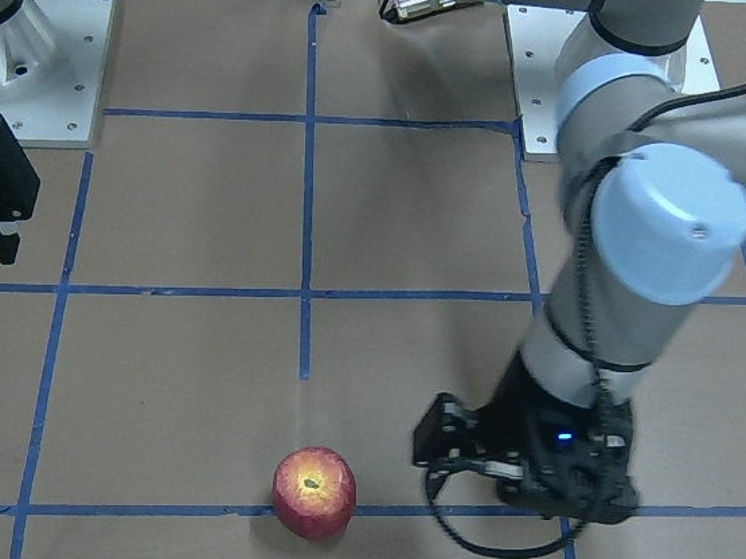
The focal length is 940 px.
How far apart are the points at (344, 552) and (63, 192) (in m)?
0.510
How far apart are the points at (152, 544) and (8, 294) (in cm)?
31.4
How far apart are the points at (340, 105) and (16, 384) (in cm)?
49.1
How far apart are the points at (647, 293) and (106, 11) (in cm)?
90.3
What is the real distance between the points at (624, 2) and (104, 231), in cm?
59.5
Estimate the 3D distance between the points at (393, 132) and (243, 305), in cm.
29.3
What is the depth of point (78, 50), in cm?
110.7
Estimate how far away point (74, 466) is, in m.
0.865
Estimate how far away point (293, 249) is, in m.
0.994
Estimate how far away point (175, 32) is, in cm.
115.5
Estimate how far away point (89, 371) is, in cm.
91.3
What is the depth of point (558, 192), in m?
1.048
